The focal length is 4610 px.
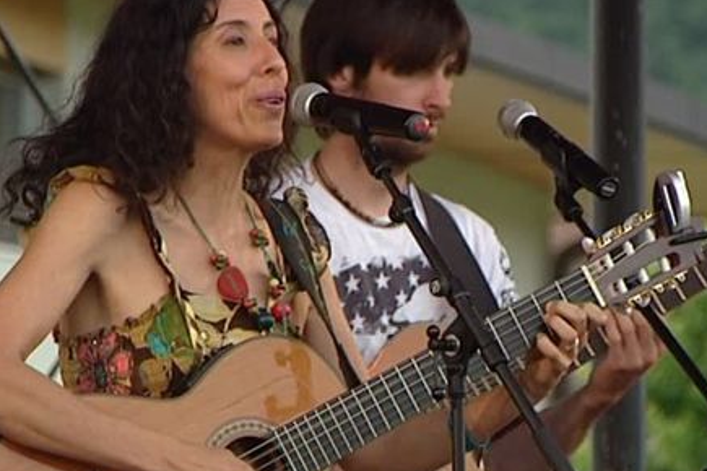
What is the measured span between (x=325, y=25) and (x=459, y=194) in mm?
10369

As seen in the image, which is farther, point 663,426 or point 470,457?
point 663,426

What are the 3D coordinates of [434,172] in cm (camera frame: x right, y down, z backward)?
(33, -25, -1877)

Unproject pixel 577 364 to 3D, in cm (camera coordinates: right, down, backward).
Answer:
(36, 21, -736)

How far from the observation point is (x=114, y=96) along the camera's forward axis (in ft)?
24.5

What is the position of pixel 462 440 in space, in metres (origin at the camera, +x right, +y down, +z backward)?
(0.16, 0.30, -6.65)

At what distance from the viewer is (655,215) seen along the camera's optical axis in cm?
706

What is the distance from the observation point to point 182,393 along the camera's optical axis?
7.18 m

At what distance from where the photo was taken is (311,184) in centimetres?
855

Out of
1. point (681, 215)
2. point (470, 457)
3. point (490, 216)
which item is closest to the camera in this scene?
point (681, 215)

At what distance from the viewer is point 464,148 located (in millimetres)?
19173

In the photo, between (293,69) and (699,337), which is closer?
(293,69)

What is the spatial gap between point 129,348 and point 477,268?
1.49 metres

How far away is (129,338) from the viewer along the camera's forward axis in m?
7.24

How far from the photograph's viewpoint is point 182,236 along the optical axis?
746 cm

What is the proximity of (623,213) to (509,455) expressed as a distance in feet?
5.18

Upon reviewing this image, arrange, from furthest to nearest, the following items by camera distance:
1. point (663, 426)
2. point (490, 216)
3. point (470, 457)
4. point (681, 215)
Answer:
point (663, 426) > point (490, 216) > point (470, 457) > point (681, 215)

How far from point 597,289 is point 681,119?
1187cm

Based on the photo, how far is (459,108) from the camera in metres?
18.0

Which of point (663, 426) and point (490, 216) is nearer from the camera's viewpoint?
point (490, 216)

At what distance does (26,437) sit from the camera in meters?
6.91

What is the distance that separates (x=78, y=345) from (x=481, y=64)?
383 inches

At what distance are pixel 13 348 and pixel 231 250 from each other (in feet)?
2.27
